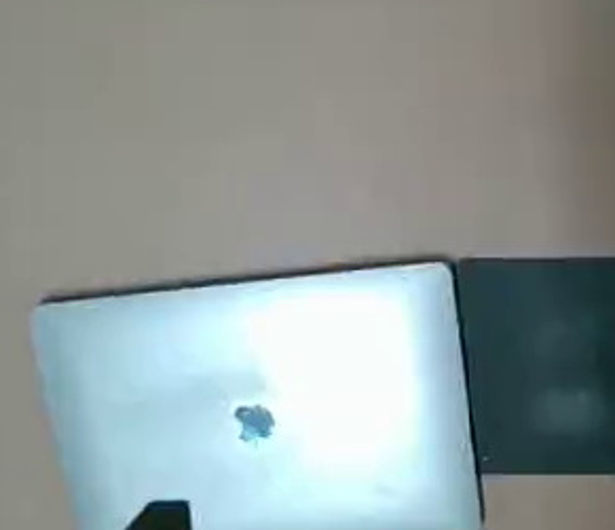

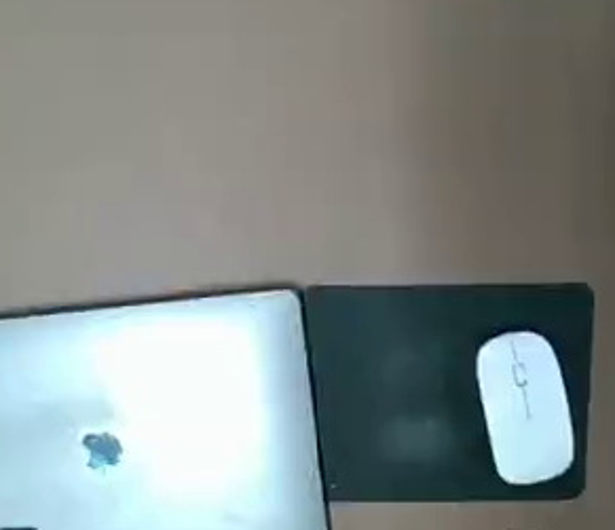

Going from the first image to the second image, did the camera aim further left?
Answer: No
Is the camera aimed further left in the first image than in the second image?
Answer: Yes
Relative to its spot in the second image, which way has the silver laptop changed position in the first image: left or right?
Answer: Right
